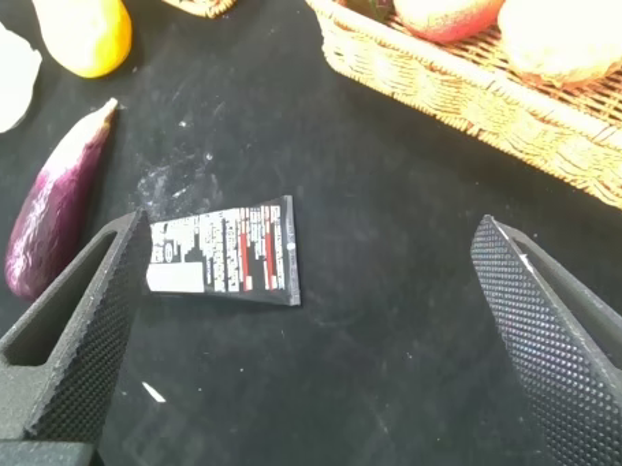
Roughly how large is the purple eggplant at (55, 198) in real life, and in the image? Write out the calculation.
Real size ≈ 14.5 cm
Edge pixels: (28, 300), (76, 124)
Size in pixels = √((76 − 28)² + (300 − 124)²) = 182 px
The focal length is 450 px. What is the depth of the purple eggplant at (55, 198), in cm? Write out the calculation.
Distance from the camera = focal length × real size / size in pixels = 450 × 14.5 / 182 = 35.9 cm
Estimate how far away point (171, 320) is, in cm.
32.6
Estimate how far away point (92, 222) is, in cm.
36.3
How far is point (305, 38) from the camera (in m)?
0.335
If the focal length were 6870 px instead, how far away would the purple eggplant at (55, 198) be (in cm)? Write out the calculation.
Distance from the camera = focal length × real size / size in pixels = 6870 × 14.5 / 182 = 547.3 cm
